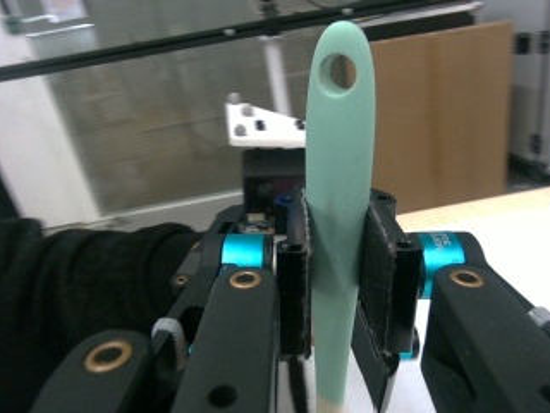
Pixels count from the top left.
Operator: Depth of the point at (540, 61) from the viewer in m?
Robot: 1.74
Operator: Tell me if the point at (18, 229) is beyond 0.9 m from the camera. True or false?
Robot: false
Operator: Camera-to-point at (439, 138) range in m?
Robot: 1.74
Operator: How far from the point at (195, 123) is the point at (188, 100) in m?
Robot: 0.14
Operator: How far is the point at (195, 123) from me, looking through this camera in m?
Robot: 2.39
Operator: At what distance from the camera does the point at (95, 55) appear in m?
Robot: 1.15
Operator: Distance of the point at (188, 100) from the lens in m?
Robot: 2.34
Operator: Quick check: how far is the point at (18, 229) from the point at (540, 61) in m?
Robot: 2.18
